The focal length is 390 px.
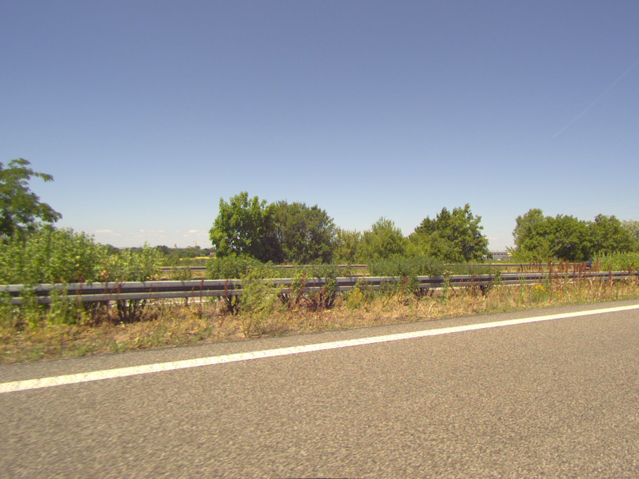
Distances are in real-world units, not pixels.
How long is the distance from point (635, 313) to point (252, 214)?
26242 mm

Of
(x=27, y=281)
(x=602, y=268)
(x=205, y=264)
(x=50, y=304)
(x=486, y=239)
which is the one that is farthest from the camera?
(x=486, y=239)

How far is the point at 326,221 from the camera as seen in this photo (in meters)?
38.8

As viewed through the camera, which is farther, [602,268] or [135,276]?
[602,268]

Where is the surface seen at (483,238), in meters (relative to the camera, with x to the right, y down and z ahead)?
(20.14, -0.14, 48.18)

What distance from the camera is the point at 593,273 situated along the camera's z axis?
14.2 meters

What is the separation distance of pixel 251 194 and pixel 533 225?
153 feet

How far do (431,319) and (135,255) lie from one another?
5.78 m

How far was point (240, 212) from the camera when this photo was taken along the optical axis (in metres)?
33.3

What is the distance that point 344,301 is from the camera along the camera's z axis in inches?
364

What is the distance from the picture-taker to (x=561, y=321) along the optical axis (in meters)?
7.80

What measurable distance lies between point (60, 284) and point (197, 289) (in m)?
2.15

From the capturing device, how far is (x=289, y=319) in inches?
283

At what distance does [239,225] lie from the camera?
3213 cm

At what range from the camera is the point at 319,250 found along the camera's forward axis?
3584cm

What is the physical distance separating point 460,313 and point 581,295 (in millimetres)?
6100

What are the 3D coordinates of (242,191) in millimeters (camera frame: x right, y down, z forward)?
(-6175, -3704, 31650)

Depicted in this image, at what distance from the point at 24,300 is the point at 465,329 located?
6.98 m

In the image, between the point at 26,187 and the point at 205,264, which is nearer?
the point at 205,264

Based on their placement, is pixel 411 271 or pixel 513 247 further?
pixel 513 247

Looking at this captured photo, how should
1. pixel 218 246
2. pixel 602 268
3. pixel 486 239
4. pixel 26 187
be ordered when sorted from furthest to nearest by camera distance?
pixel 486 239 → pixel 218 246 → pixel 26 187 → pixel 602 268

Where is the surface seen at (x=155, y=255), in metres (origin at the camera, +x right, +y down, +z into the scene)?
(-2.96, 0.27, 7.12)

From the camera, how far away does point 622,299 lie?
1126 centimetres
